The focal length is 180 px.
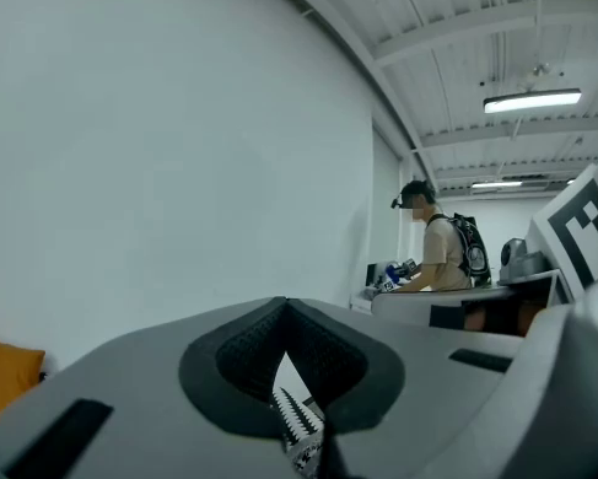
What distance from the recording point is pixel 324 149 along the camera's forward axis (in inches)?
36.99

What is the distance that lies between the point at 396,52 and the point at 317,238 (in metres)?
1.543

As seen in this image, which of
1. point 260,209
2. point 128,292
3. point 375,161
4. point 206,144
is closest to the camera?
point 128,292

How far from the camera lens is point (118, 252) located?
37.3 centimetres

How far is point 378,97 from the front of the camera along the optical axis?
1532 mm

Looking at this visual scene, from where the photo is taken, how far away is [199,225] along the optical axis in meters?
0.532

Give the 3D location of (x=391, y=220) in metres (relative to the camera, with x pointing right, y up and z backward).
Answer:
(1.204, 0.221, -2.310)

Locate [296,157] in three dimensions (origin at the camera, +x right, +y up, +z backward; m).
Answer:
(-0.007, 0.374, -0.796)

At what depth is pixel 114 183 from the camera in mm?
338

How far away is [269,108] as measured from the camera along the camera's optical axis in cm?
65.3

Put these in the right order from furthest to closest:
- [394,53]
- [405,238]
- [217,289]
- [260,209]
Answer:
[405,238] → [394,53] → [260,209] → [217,289]

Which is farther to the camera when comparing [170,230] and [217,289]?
[217,289]

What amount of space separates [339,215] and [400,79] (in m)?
1.623

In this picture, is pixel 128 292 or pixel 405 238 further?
pixel 405 238

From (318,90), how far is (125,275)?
123.9cm

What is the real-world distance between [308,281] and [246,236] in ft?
1.439

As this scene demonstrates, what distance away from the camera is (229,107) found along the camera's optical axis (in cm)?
52.9

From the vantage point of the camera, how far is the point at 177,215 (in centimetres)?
47.8

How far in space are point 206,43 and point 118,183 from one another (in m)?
0.605

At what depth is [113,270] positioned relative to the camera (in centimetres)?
36.6

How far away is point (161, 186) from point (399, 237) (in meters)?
2.986

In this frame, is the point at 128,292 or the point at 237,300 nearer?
the point at 128,292

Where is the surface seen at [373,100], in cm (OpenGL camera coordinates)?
(77.2, 132.9, -145.0)
